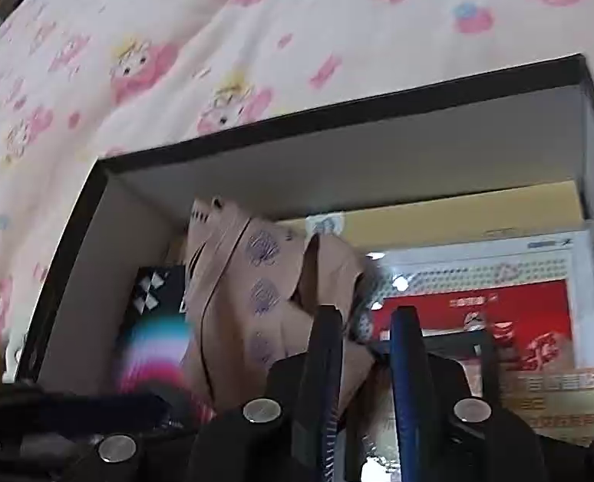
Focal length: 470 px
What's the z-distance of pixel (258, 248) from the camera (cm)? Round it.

Roughly 23 cm.

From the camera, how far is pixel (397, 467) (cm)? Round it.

Its depth is about 18 cm.

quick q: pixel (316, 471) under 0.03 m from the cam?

No

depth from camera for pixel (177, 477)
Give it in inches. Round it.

The depth is 3 in.

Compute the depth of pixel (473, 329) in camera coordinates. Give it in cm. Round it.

Maybe 20 cm.

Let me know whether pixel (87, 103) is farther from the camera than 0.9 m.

No

